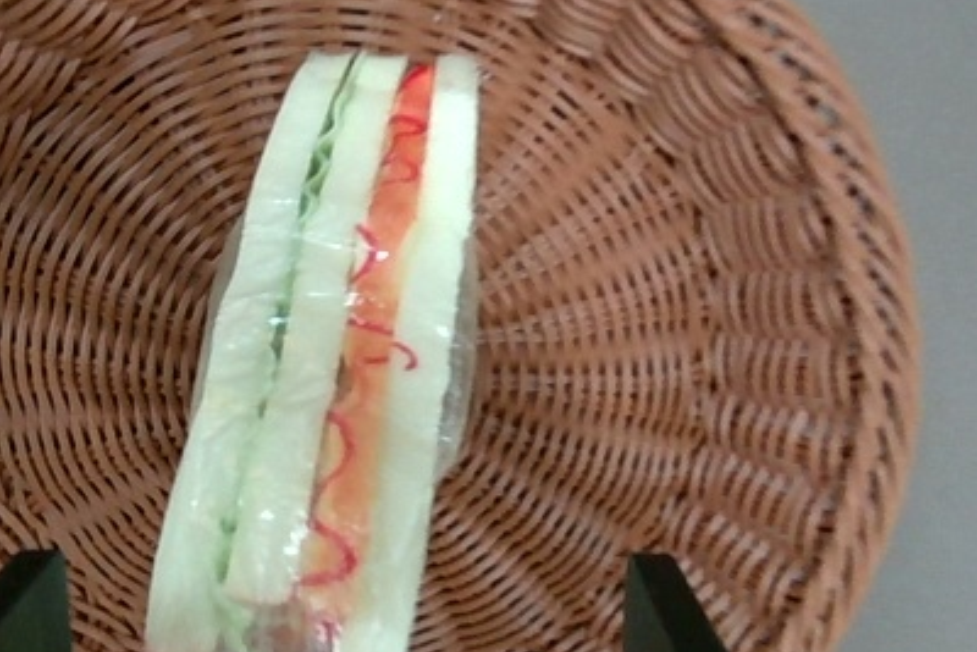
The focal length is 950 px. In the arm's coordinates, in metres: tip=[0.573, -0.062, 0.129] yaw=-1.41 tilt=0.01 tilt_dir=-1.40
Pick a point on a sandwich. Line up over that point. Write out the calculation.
Sandwich: at (333, 401)
Spot straight below the gripper: (357, 541)
Offset right in the image ≈ -0.005 m
Offset up in the image ≈ 0.020 m
Image right, in the arm's axes = (cos(yaw), sin(yaw)) = (cos(-1.41), sin(-1.41)) = (0.160, -0.987)
Image up, in the arm's axes = (-sin(yaw), cos(yaw)) = (0.987, 0.160)
Move = offset right × image right + offset up × image up = -0.005 × (0.160, -0.987) + 0.020 × (0.987, 0.160) = (0.019, 0.008) m
Target = tip + move = (0.573, -0.062) + (0.019, 0.008) = (0.592, -0.054) m
Length of the move = √(0.019² + 0.008²) = 0.021 m
Lined up already (within 0.02 m)? 0.021 ≥ 0.02, so no
